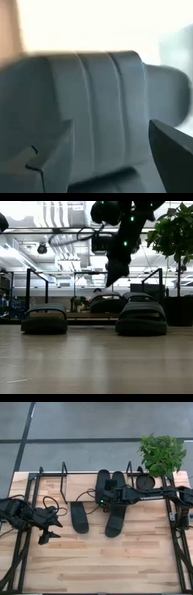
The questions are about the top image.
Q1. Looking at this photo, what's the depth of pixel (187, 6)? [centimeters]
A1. About 227.0 centimeters.

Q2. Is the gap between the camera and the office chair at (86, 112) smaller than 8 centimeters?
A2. no

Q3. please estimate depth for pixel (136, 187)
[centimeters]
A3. Close to 16.8 centimeters.

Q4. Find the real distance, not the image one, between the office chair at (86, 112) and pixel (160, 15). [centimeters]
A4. Just about 205.0 centimeters.

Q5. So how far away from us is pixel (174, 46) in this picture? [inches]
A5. Roughly 81.4 inches.

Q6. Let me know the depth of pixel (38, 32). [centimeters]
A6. It's about 18.2 centimeters away.

